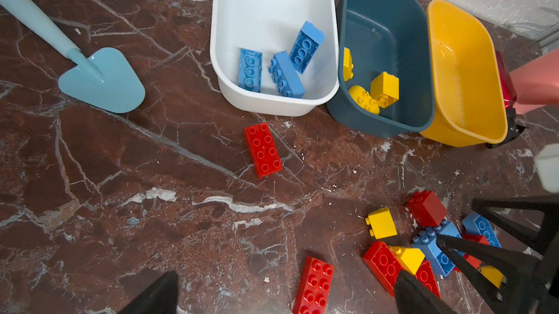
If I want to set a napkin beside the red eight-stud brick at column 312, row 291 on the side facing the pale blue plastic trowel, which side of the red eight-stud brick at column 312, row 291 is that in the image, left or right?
Left
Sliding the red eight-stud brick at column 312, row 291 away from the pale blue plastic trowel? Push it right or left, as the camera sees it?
Right
